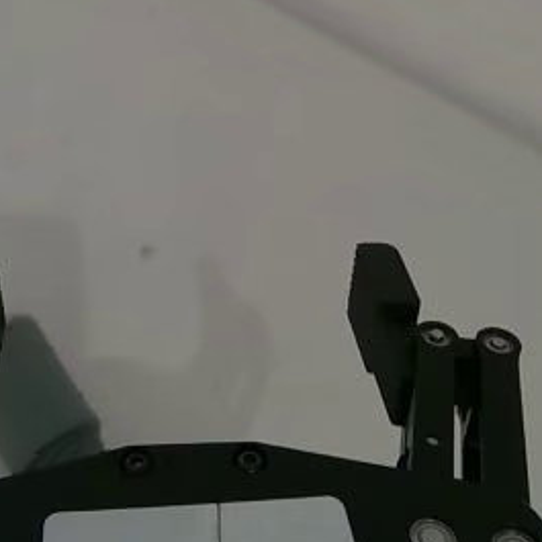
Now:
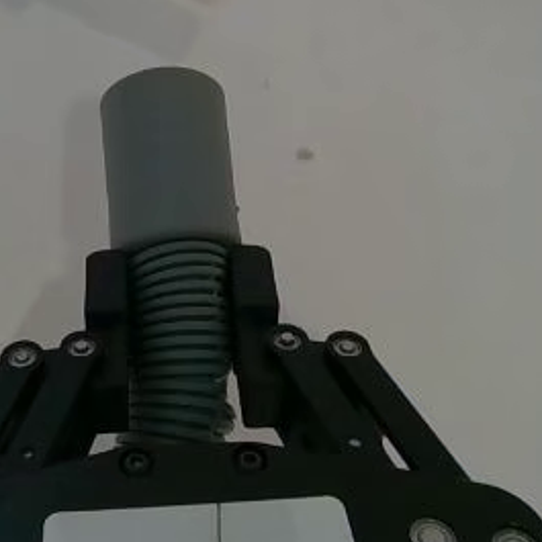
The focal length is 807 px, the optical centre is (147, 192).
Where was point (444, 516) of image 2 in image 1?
on the gripper
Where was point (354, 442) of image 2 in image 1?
on the gripper
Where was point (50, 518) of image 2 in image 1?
on the gripper
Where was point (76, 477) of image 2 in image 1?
on the gripper
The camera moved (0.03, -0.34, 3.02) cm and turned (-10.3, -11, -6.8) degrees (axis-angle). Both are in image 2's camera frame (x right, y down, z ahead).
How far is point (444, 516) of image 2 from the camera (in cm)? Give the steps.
Same point in image 1: it moves with the camera, so can't triangulate
Depth by eye ≈ 10.9 cm
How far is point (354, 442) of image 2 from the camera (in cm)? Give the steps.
Same point in image 1: it moves with the camera, so can't triangulate
Depth by eye ≈ 13.1 cm
